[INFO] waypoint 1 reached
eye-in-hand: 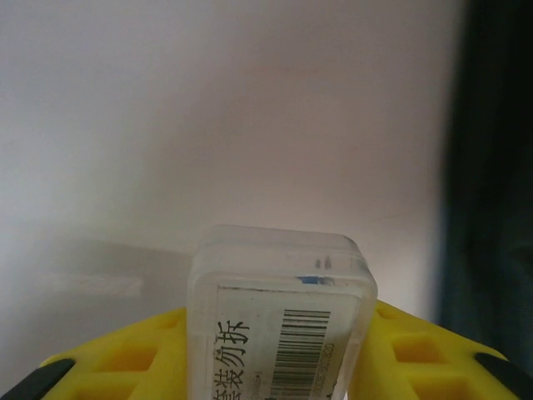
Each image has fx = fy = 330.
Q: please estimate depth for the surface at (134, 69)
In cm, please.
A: 11.0
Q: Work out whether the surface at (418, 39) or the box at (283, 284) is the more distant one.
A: surface at (418, 39)
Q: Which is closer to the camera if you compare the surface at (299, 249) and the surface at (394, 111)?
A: surface at (299, 249)
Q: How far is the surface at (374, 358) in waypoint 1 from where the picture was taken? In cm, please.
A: 6.3
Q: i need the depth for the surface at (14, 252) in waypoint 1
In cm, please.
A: 10.8
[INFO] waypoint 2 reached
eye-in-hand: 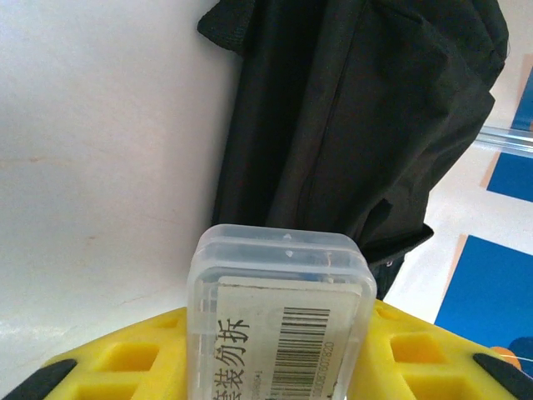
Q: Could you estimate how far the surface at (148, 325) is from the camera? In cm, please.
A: 7.7
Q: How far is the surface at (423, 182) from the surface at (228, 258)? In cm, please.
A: 28.6
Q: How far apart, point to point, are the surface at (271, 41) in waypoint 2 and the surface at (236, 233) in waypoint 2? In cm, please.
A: 12.1
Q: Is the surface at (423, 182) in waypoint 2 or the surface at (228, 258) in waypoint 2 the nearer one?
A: surface at (228, 258) in waypoint 2
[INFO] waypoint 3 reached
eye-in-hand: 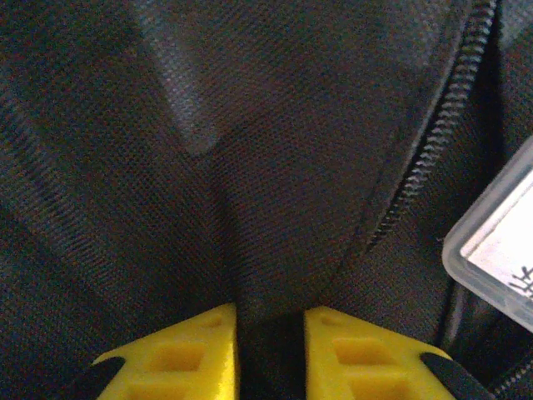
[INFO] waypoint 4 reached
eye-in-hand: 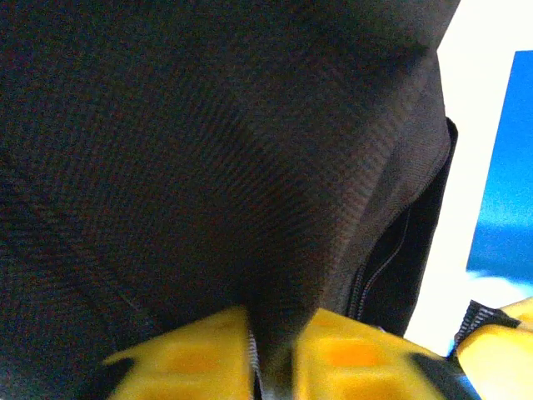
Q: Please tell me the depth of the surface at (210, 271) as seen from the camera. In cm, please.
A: 9.0
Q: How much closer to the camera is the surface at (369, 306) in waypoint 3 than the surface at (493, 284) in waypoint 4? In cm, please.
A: 52.1
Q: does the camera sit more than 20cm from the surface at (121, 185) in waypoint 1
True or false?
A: false
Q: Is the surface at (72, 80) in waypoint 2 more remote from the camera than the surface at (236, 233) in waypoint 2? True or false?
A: true
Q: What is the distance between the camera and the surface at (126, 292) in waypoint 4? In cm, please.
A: 8.9
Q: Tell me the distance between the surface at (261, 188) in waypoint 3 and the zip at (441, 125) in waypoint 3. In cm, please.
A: 4.5
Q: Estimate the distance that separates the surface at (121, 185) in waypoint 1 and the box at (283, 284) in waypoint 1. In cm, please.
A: 8.0
